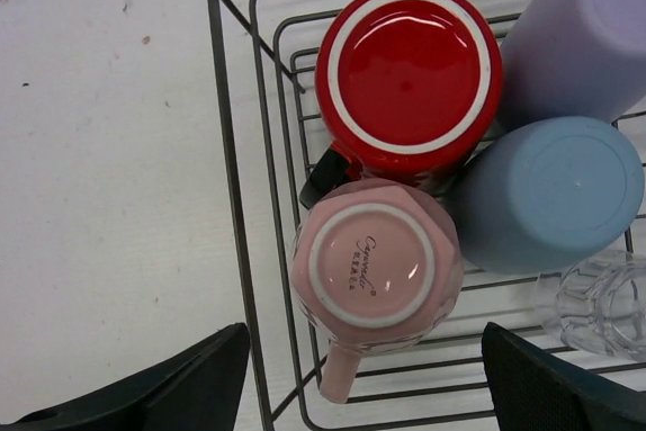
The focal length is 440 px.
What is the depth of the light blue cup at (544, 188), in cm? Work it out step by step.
Physical span ≈ 5.8 cm
Edge pixels: (524, 128), (571, 264)
Apparent span = √((571 - 524)² + (264 - 128)²) = 144 px
Depth = focal length × physical span / apparent span = 440 × 5.8 / 144 = 17.7 cm
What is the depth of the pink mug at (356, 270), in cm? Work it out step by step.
Physical span ≈ 6.6 cm
Edge pixels: (309, 213), (416, 342)
Apparent span = √((416 - 309)² + (342 - 213)²) = 168 px
Depth = focal length × physical span / apparent span = 440 × 6.6 / 168 = 17.3 cm
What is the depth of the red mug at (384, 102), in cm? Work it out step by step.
Physical span ≈ 7.7 cm
Edge pixels: (319, 102), (498, 102)
Apparent span = 498 - 319 = 179 px
Depth = focal length × physical span / apparent span = 440 × 7.7 / 179 = 18.9 cm
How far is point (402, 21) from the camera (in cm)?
18.8
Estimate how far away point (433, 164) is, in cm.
19.4
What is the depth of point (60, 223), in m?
0.314
